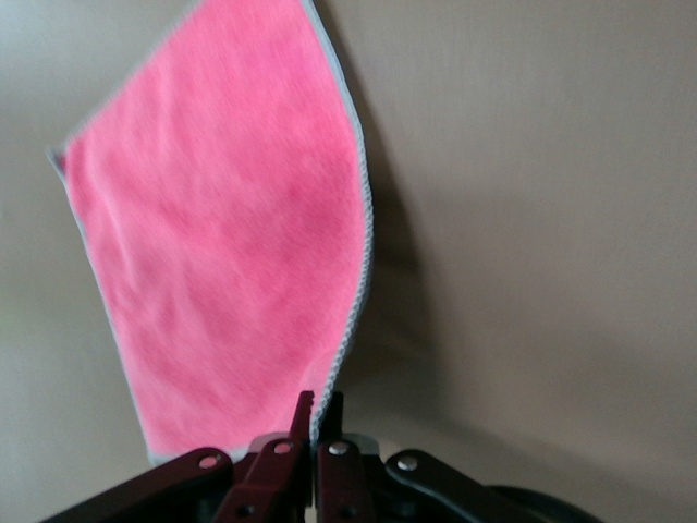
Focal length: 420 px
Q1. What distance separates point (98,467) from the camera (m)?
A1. 0.337 meters.

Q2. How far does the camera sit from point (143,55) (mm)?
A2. 245 millimeters.

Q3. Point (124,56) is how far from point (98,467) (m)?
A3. 0.310 meters.

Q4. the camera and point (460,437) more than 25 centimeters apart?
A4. No.

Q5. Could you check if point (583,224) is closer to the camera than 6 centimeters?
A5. No.

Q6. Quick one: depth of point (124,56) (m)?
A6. 0.254 meters.

